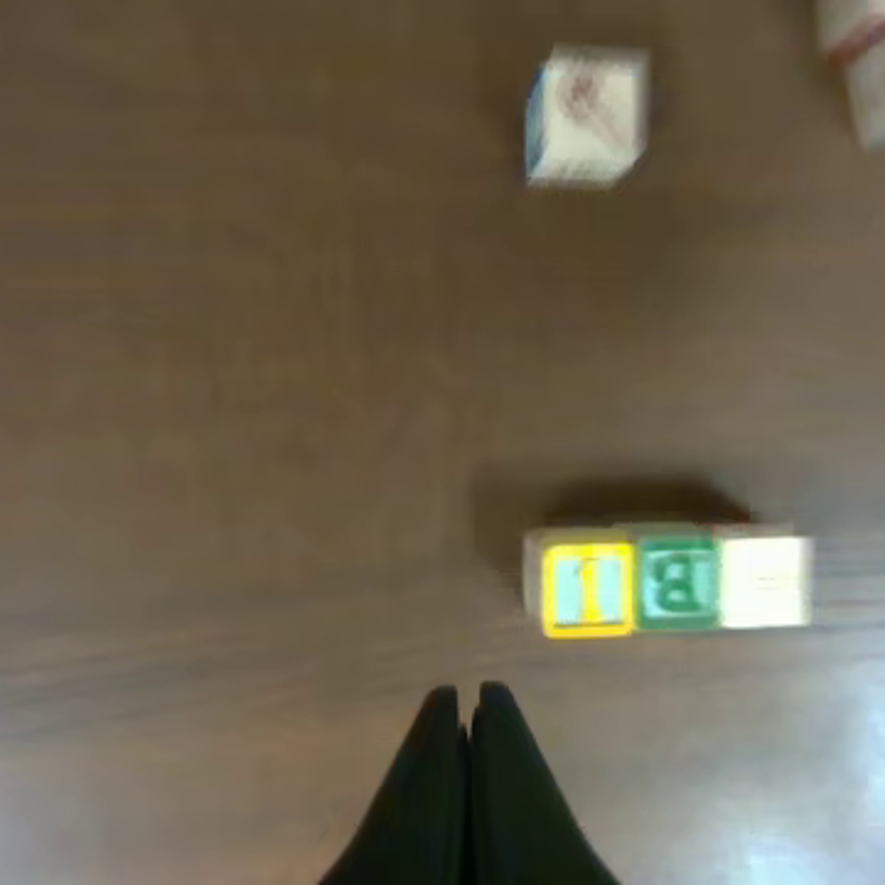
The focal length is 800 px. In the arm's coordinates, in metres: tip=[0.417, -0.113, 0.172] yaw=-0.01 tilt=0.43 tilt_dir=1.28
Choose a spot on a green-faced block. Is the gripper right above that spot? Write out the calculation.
Green-faced block: pixel (679, 556)
Where the gripper would land: (407, 520)
Gap right in the picture ≈ 0.086 m
Gap up in the picture ≈ -0.008 m
Picture right, in the arm's axes = (cos(yaw), sin(yaw)) = (cos(-0.01), sin(-0.01)) = (1.000, -0.010)
Picture up, in the arm's axes = (-sin(yaw), cos(yaw)) = (0.010, 1.000)
Move = gap right · picture right + gap up · picture up = 0.086 · (1.000, -0.010) + (-0.008) · (0.010, 1.000) = (0.086, -0.009) m
Target = tip + move = (0.417, -0.113) + (0.086, -0.009) = (0.503, -0.122) m
Length of the move = √(0.086² + (-0.009)²) = 0.086 m
Lined up (within 0.02 m)? 0.086 ≥ 0.02, so no
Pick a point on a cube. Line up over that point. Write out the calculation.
Cube: pixel (586, 121)
Where the gripper would land: (407, 520)
Gap right in the picture ≈ 0.053 m
Gap up in the picture ≈ 0.127 m
Picture right, in the arm's axes = (cos(yaw), sin(yaw)) = (cos(-0.01), sin(-0.01)) = (1.000, -0.010)
Picture up, in the arm's axes = (-sin(yaw), cos(yaw)) = (0.010, 1.000)
Move = gap right · picture right + gap up · picture up = 0.053 · (1.000, -0.010) + 0.127 · (0.010, 1.000) = (0.054, 0.126) m
Target = tip + move = (0.417, -0.113) + (0.054, 0.126) = (0.471, 0.013) m
Length of the move = √(0.054² + 0.126²) = 0.137 m
Already lined up (within 0.02 m)? 0.137 ≥ 0.02, so no
